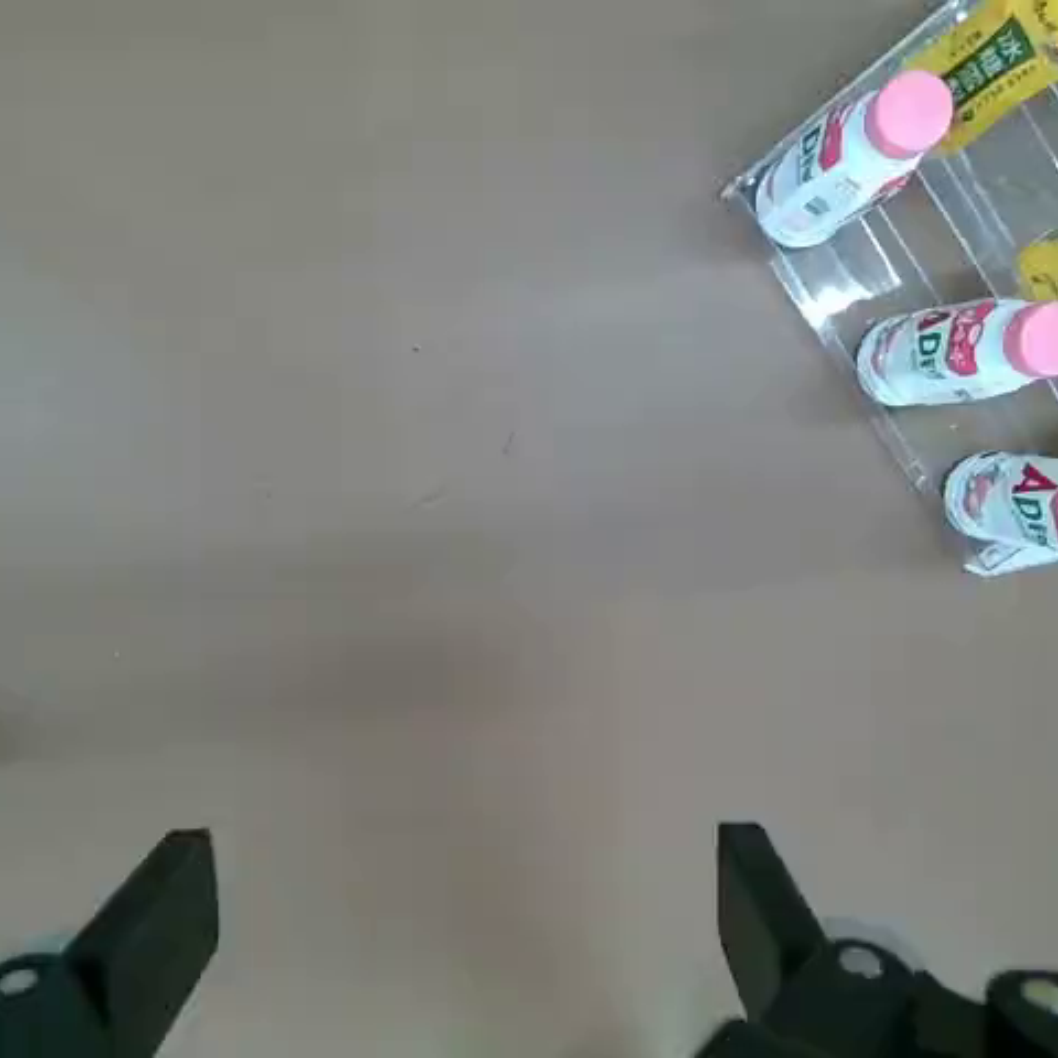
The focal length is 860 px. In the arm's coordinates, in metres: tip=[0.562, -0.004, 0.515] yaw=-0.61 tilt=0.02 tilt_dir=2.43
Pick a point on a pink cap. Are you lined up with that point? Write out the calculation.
Pink cap: at (911, 111)
Where the gripper would land: (525, 529)
Gap right in the image: about 0.200 m
Gap up in the image: about 0.234 m
Image right, in the arm's axes = (cos(yaw), sin(yaw)) = (cos(-0.61), sin(-0.61)) = (0.820, -0.573)
Image up, in the arm's axes = (-sin(yaw), cos(yaw)) = (0.573, 0.820)
Move = gap right * image right + gap up * image up = 0.200 * (0.820, -0.573) + 0.234 * (0.573, 0.820) = (0.298, 0.077) m
Target = tip + move = (0.562, -0.004) + (0.298, 0.077) = (0.860, 0.073) m
Length of the move = sqrt(0.298^2 + 0.077^2) = 0.308 m
Lined up (within 0.02 m)? 0.308 >= 0.02, so no
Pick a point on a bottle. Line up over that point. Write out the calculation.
Bottle: at (858, 153)
Where the gripper would land: (525, 529)
Gap right in the image: about 0.184 m
Gap up in the image: about 0.221 m
Image right, in the arm's axes = (cos(yaw), sin(yaw)) = (cos(-0.61), sin(-0.61)) = (0.820, -0.573)
Image up, in the arm's axes = (-sin(yaw), cos(yaw)) = (0.573, 0.820)
Move = gap right * image right + gap up * image up = 0.184 * (0.820, -0.573) + 0.221 * (0.573, 0.820) = (0.278, 0.076) m
Target = tip + move = (0.562, -0.004) + (0.278, 0.076) = (0.840, 0.072) m
Length of the move = sqrt(0.278^2 + 0.076^2) = 0.288 m
Already lined up (within 0.02 m)? 0.288 >= 0.02, so no
